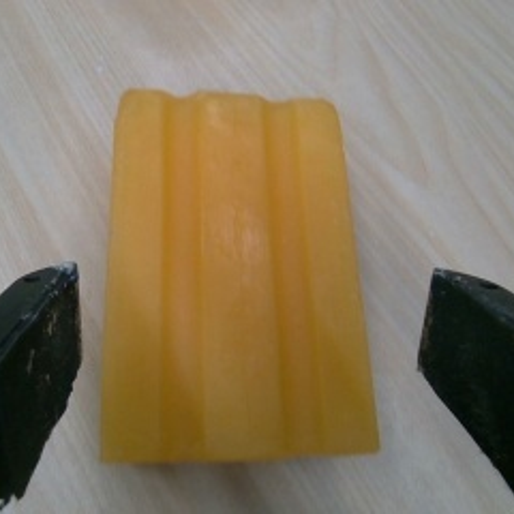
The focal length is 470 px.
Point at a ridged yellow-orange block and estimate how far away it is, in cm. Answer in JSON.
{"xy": [238, 380], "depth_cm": 12.1}
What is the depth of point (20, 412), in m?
0.07
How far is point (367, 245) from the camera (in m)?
0.17
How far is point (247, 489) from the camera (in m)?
0.14
